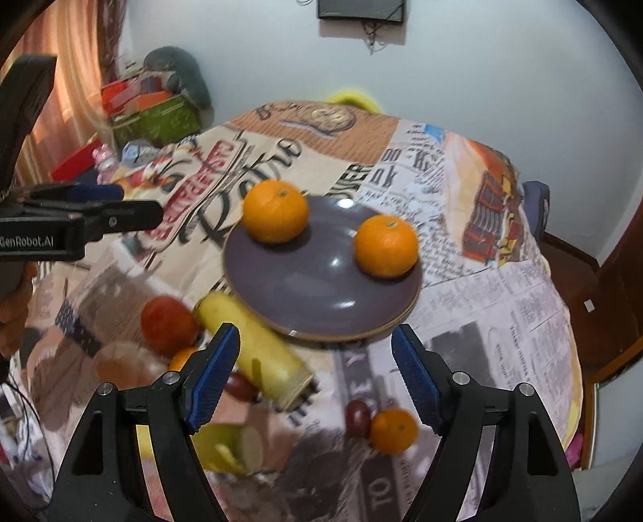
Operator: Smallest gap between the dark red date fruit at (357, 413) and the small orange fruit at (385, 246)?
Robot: about 108 mm
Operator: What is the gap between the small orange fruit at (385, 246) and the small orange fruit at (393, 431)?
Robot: about 115 mm
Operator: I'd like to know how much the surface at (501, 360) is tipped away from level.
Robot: about 0°
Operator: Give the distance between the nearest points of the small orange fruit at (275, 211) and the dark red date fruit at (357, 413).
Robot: about 152 mm
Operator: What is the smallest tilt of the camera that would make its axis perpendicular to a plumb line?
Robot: about 49°
